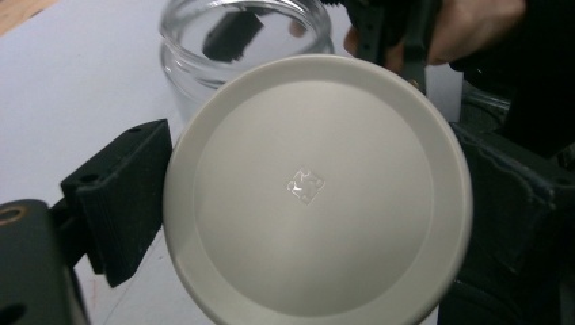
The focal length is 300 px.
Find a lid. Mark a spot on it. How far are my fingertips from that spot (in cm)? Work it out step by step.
Where the fingertips would meet: pixel (300, 149), depth ≈ 10.8 cm
Lid: pixel (318, 192), depth ≈ 7.8 cm
Forward = object depth - fingertip depth = 7.8 - 10.8 = -3.0 cm
Right of the fingertips ≈ 0.3 cm
Down from the fingertips ≈ 1.3 cm
Total distance = sqrt(forward^2 + right^2 + down^2) = sqrt((-3.0)^2 + 0.3^2 + 1.3^2) = 3.3 cm
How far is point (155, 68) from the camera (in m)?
0.315
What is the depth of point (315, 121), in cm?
8.2
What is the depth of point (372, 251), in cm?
7.3
